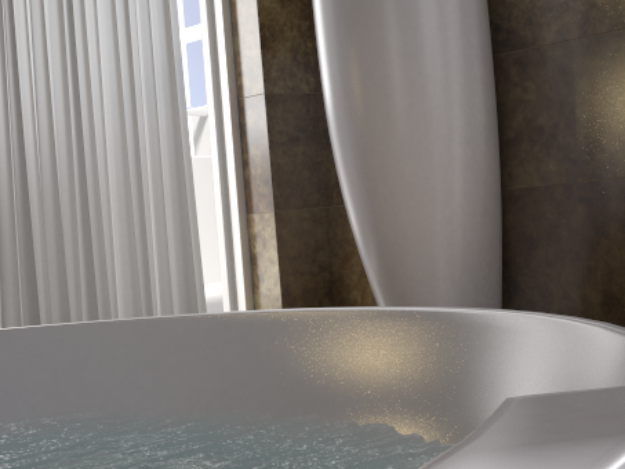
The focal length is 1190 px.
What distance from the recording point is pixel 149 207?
3.28 metres

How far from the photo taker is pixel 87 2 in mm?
3190

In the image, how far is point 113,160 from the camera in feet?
10.6

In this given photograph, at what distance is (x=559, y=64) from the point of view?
2966 millimetres

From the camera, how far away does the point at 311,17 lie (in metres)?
3.70

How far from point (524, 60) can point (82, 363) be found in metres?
1.65

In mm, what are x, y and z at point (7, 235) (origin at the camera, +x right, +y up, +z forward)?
(-738, 6, 2996)

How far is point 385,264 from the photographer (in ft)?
9.77

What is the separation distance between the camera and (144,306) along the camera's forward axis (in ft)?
10.6

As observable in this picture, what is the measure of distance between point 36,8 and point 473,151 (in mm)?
1173

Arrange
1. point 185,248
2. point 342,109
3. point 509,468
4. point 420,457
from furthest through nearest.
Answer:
1. point 185,248
2. point 342,109
3. point 420,457
4. point 509,468

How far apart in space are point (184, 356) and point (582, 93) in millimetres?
1539

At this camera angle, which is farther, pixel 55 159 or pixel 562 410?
pixel 55 159

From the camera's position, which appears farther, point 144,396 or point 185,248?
point 185,248

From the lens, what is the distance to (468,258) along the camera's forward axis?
297cm

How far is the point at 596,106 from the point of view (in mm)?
2892

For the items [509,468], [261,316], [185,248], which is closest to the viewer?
[509,468]

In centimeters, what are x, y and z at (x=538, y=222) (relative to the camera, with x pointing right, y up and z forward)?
(59, 3, 307)

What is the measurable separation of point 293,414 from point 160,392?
0.24 meters

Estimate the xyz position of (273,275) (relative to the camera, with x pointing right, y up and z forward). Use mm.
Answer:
(-112, -115, 3617)

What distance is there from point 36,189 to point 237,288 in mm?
846

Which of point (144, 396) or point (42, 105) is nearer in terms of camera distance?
point (144, 396)

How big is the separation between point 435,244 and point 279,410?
4.53 feet
